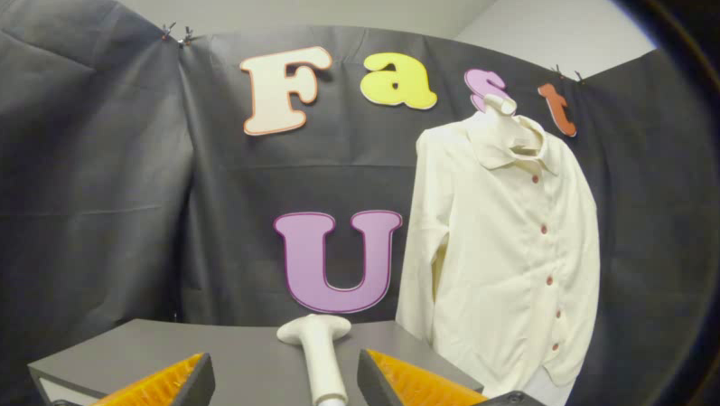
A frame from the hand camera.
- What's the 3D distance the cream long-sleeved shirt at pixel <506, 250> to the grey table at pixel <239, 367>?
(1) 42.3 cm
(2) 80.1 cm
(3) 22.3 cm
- 1
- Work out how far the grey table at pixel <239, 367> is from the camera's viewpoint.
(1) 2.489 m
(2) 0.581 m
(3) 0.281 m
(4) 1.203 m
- 3
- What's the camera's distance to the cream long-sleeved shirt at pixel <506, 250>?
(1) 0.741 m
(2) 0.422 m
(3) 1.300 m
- 2
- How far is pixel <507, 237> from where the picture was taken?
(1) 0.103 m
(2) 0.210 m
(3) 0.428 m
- 3
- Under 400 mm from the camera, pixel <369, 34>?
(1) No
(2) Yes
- 1
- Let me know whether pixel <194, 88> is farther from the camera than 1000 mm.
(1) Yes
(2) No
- 2
